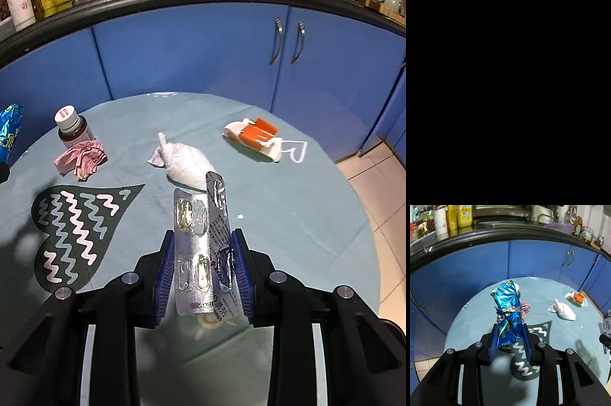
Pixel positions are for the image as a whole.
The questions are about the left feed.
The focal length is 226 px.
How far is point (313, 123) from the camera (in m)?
0.685
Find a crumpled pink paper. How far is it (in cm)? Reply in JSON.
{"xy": [81, 158], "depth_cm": 25.7}
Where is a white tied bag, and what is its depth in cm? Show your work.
Position in the image: (184, 162)
Endpoints: (174, 181), (190, 145)
Span in pixels = √((190 − 174)² + (181 − 145)²) = 39 px
Real span ≈ 4.4 cm
Distance = focal length × real span / span in pixels = 226 × 4.4 / 39 = 25.5 cm
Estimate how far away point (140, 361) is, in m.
0.147
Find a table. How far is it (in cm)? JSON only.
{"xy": [295, 223], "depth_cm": 22.6}
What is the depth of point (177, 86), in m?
0.413
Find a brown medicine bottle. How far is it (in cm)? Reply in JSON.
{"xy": [72, 127], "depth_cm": 24.7}
